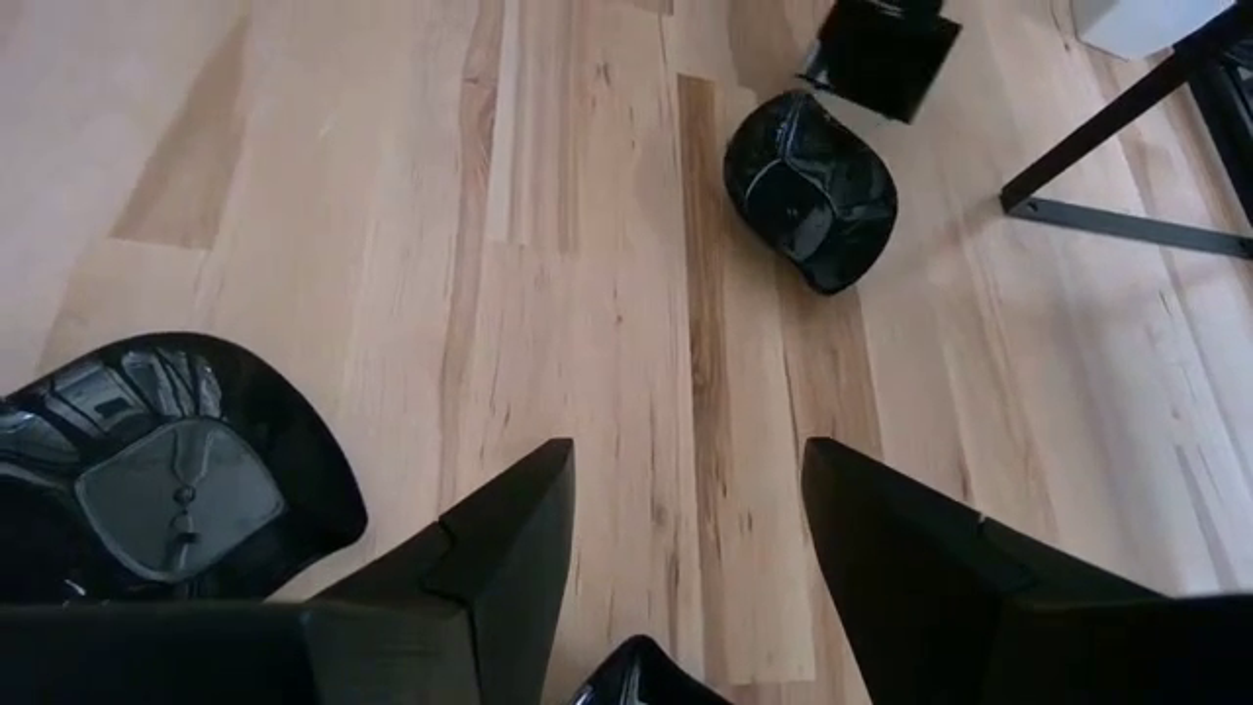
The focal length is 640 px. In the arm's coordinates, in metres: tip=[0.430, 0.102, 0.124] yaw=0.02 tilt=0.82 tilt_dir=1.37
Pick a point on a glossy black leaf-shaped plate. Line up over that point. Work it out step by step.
Glossy black leaf-shaped plate: at (167, 470)
Spot straight below the gripper: (584, 557)
Gap right in the image ~ -0.134 m
Gap up in the image ~ 0.020 m
Image right, in the arm's axes = (cos(yaw), sin(yaw)) = (cos(0.02), sin(0.02)) = (1.000, 0.020)
Image up, in the arm's axes = (-sin(yaw), cos(yaw)) = (-0.020, 1.000)
Move = gap right * image right + gap up * image up = -0.134 * (1.000, 0.020) + 0.020 * (-0.020, 1.000) = (-0.134, 0.017) m
Target = tip + move = (0.430, 0.102) + (-0.134, 0.017) = (0.296, 0.119) m
Length of the move = sqrt((-0.134)**2 + 0.017**2) = 0.135 m
Lined up before the move (within 0.02 m)? 0.135 >= 0.02, so no
